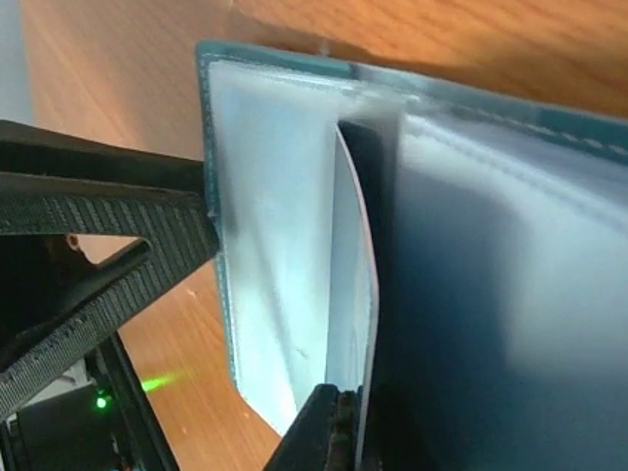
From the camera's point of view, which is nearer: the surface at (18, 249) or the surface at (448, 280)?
the surface at (448, 280)
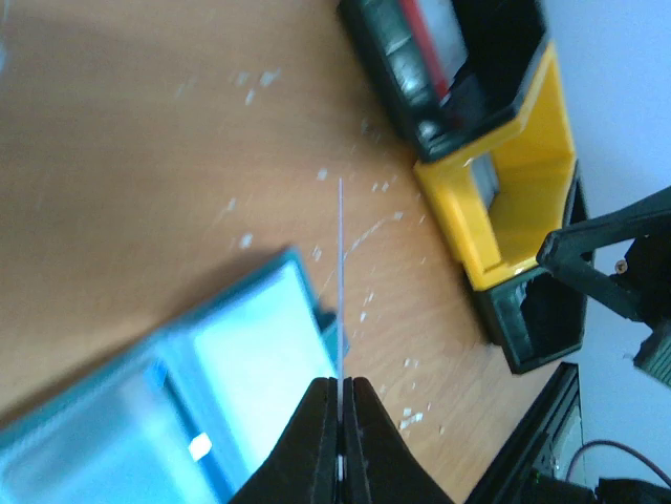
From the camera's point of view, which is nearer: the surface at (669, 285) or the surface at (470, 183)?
the surface at (669, 285)
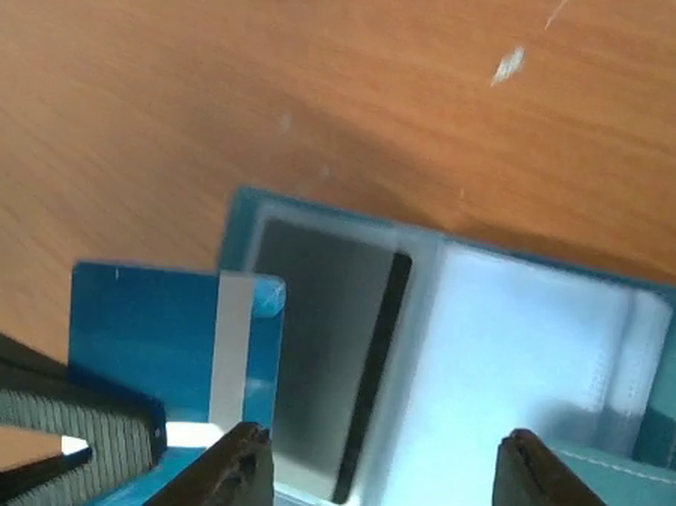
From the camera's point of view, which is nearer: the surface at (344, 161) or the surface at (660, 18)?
the surface at (660, 18)
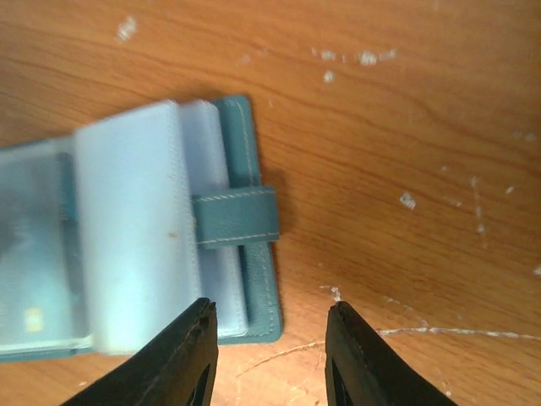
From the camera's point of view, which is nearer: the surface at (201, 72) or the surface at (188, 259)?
the surface at (188, 259)
